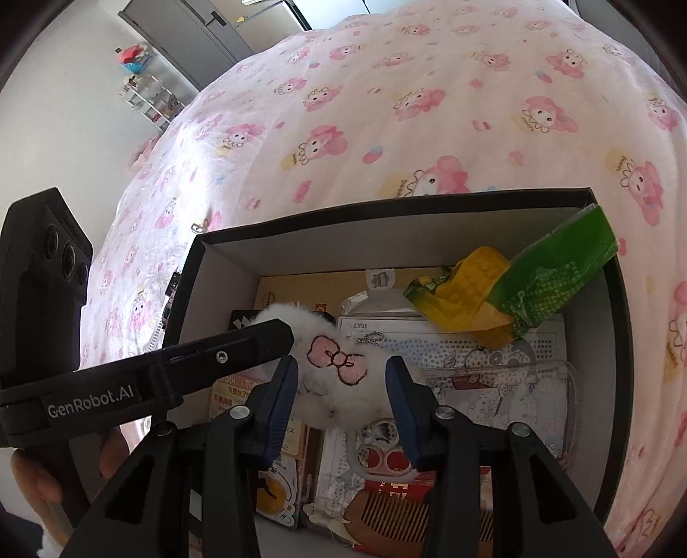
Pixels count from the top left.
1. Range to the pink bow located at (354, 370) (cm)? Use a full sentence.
From where the picture was taken, the pink bow located at (354, 370) is about 13.8 cm away.
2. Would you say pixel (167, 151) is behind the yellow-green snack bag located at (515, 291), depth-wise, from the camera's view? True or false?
true
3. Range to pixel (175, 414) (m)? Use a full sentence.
The depth of pixel (175, 414) is 0.175 m.
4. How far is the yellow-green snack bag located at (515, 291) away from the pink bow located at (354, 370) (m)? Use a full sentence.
The straight-line distance between the yellow-green snack bag located at (515, 291) and the pink bow located at (354, 370) is 0.091 m.
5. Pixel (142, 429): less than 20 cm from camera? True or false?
false
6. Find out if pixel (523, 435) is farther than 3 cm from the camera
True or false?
true
